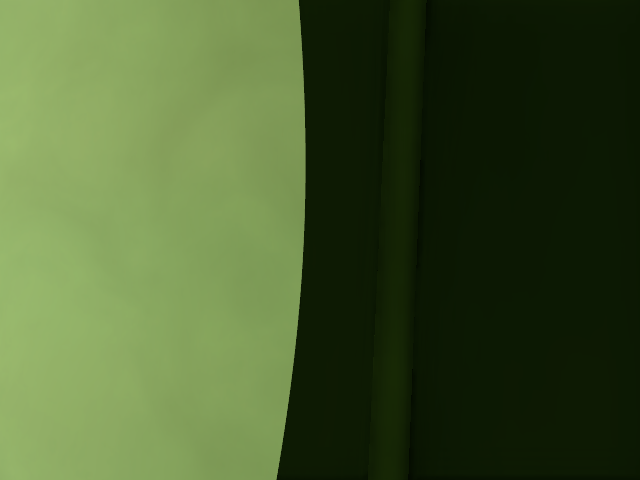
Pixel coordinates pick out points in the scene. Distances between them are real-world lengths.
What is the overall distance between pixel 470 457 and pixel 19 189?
1.150 m

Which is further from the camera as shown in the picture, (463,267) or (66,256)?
(66,256)

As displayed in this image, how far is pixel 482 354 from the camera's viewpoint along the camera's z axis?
0.255 m

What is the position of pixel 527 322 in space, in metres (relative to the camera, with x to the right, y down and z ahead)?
(0.106, 0.042, 0.181)

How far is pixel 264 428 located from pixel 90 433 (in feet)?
1.404

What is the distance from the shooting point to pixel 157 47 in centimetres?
89.0

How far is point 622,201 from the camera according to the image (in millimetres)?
114

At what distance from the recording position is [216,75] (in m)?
0.856

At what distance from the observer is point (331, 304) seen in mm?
33

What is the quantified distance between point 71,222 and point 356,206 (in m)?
1.043

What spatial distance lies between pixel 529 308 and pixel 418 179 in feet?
1.996

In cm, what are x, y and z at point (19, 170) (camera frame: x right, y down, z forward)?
(-78.8, -18.2, 92.8)

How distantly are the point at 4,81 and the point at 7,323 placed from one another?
2.125ft

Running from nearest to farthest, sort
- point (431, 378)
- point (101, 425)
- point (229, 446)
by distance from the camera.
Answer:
1. point (431, 378)
2. point (229, 446)
3. point (101, 425)

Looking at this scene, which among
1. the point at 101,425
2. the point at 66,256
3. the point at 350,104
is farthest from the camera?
the point at 66,256

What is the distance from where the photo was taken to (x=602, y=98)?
0.127 m

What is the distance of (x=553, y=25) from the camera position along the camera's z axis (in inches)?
6.59

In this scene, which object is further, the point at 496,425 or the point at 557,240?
the point at 496,425

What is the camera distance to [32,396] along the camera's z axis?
867mm

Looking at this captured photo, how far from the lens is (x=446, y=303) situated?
39.8 cm

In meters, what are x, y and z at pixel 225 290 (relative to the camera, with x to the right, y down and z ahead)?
(-0.215, 0.115, 0.807)

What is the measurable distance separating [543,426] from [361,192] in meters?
0.158

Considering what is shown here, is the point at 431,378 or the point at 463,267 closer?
the point at 463,267
